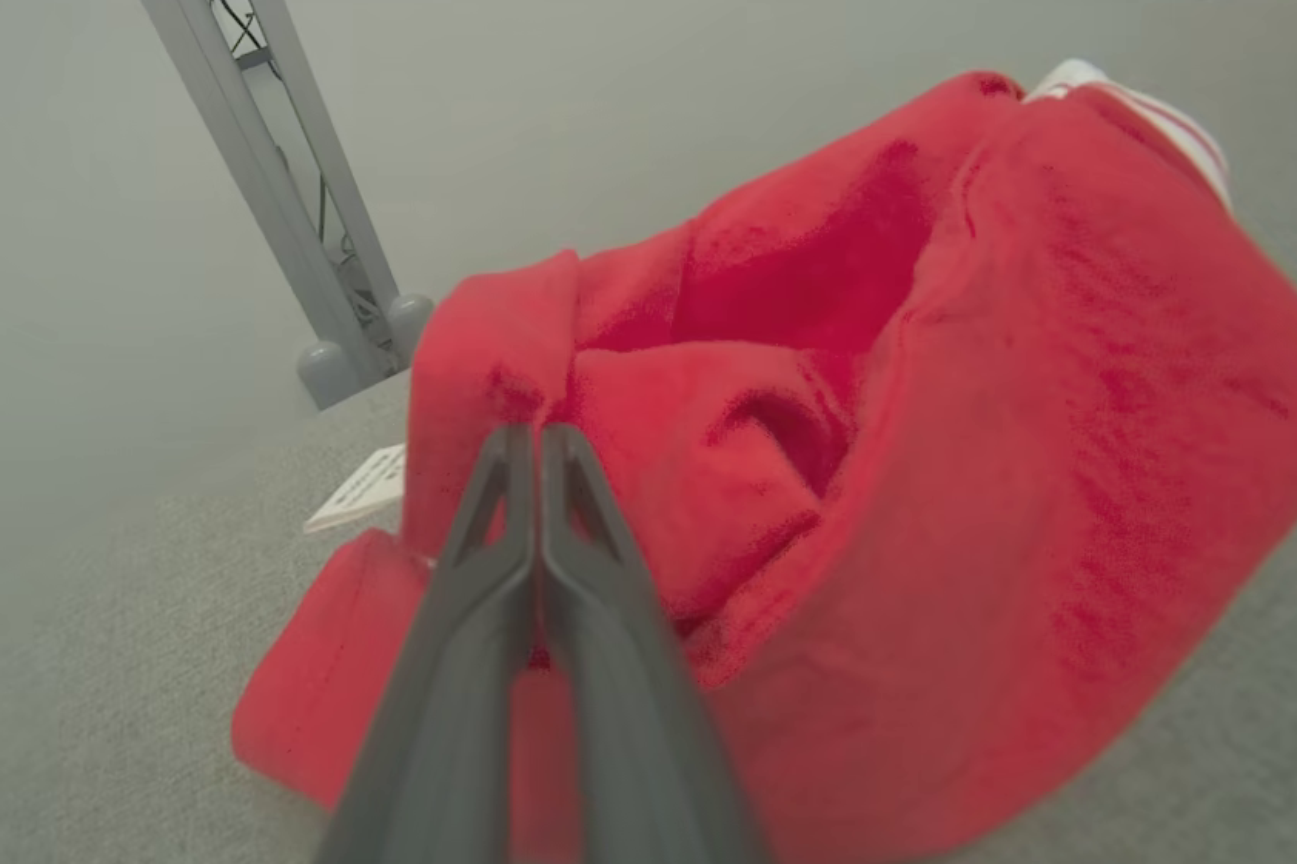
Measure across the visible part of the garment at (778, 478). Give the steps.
True size ≈ 13.1 cm
Edge pixels: (675, 229), (933, 852)
Size in the image = sqrt((933 - 675)^2 + (852 - 229)^2) = 674 px
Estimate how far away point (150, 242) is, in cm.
47.7
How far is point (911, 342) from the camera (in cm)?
10.8
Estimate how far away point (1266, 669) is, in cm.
13.4
